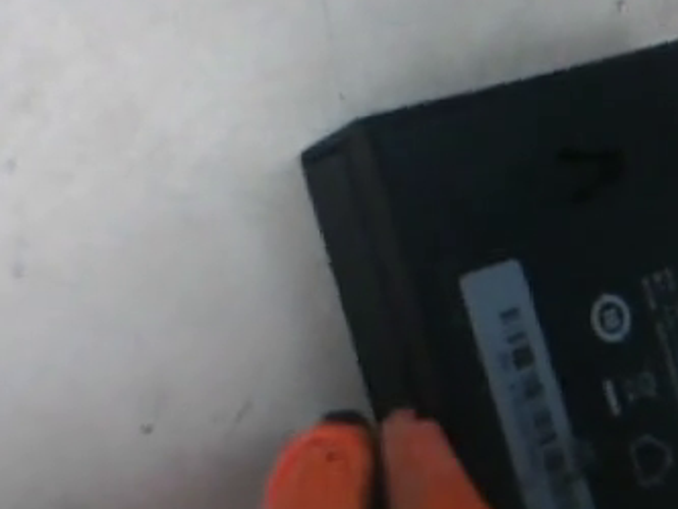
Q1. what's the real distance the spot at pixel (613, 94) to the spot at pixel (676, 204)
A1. 1.6 cm

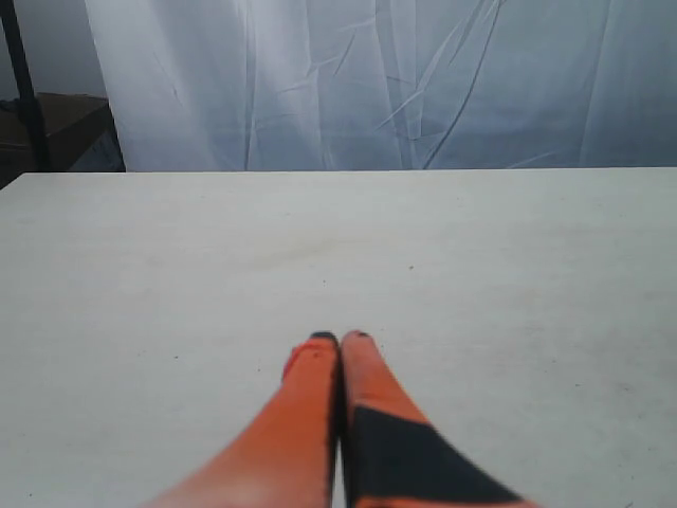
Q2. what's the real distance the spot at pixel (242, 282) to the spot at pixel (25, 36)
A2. 68.6 cm

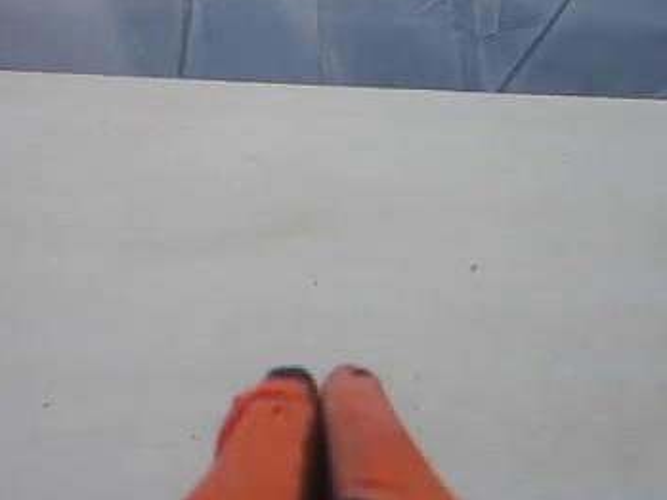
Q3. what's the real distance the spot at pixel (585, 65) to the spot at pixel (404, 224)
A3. 37.4 cm

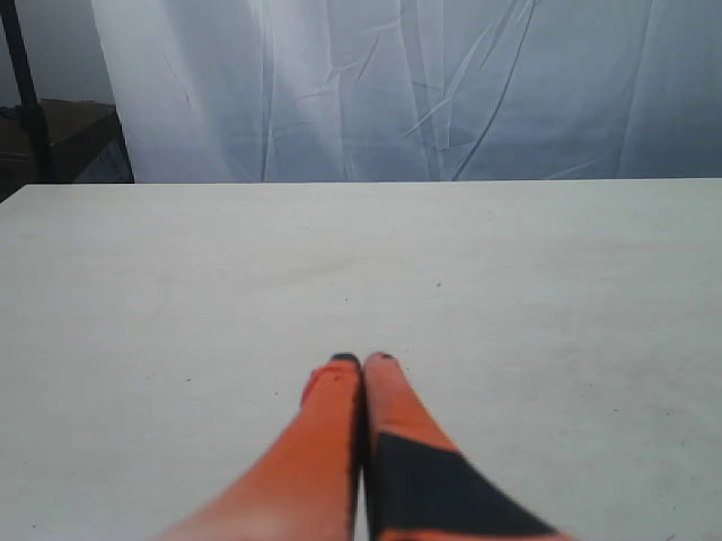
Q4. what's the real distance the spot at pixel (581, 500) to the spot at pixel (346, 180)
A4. 59.9 cm

